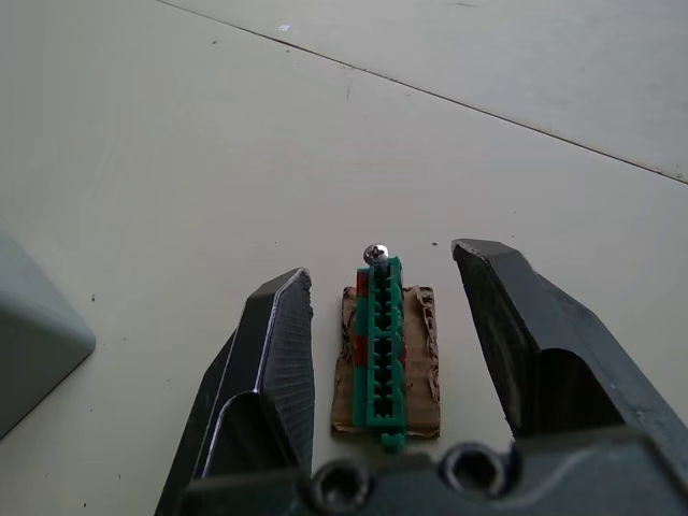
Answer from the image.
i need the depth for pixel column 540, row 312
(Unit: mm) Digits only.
65
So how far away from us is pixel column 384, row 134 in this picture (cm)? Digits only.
14.9
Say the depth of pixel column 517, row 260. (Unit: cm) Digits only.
7.5
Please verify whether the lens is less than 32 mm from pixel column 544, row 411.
no
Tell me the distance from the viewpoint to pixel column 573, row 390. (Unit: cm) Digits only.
6.1
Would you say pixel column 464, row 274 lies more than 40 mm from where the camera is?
yes
